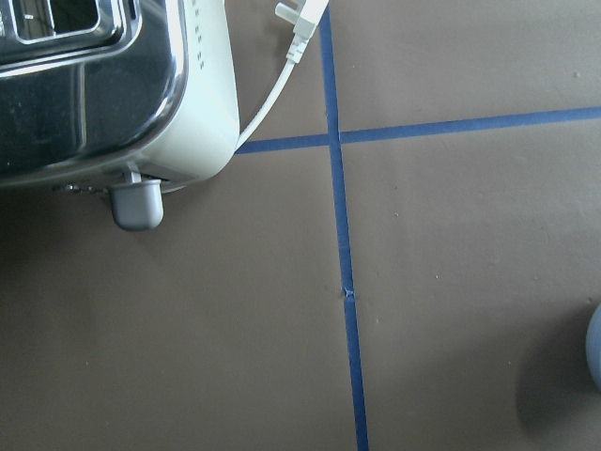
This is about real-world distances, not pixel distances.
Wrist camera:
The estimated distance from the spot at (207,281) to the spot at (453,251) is 21.0 cm.
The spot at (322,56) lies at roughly 36.0 cm from the camera.
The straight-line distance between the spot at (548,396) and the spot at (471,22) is 32.3 cm.
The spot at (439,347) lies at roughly 37.4 cm from the camera.
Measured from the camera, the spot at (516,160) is 36.3 cm away.
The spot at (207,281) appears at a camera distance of 37.3 cm.
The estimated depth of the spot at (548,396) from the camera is 37.5 cm.
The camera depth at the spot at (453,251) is 36.9 cm.
